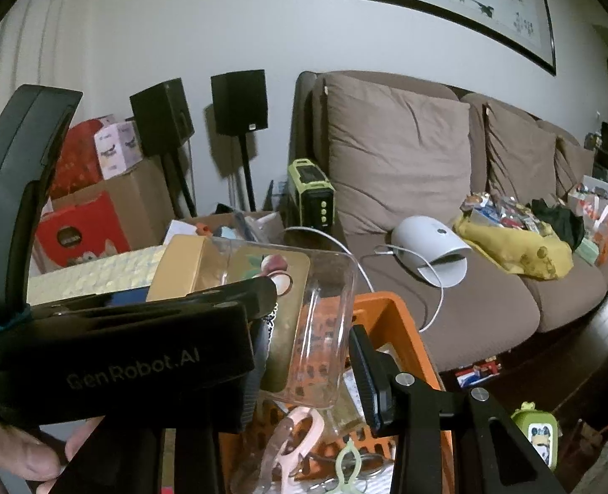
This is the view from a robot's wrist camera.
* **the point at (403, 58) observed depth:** 81.3 centimetres.
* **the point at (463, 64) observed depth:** 80.4 centimetres.
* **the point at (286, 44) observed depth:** 76.9 centimetres.
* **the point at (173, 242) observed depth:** 15.7 centimetres.
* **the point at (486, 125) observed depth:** 76.4 centimetres.
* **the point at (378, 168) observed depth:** 69.8 centimetres.
